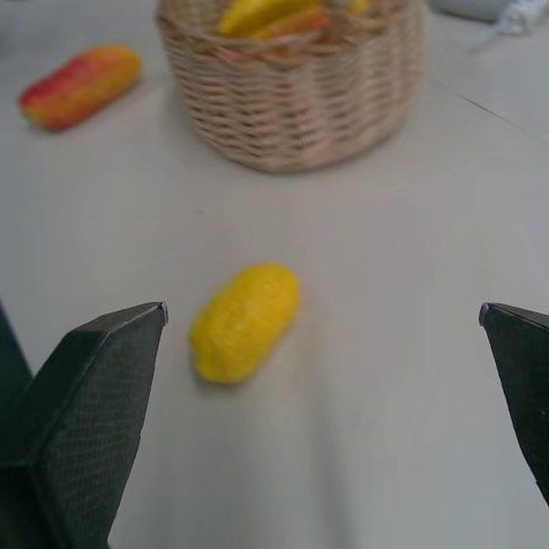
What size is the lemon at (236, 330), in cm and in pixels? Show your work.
Physical size ≈ 7.7 cm
Edges: (200, 376), (286, 267)
Size in the image = √((286 − 200)² + (376 − 267)²) = 139 px
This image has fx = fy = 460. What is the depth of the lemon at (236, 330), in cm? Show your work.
Depth = focal length × physical size / size in the image = 460 × 7.7 / 139 = 25.5 cm
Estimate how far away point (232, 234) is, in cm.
32.6
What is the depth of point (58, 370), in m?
0.066
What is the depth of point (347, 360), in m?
0.261
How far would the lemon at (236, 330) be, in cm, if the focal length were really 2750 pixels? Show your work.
Depth = focal length × physical size / size in the image = 2750 × 7.7 / 139 = 152.3 cm
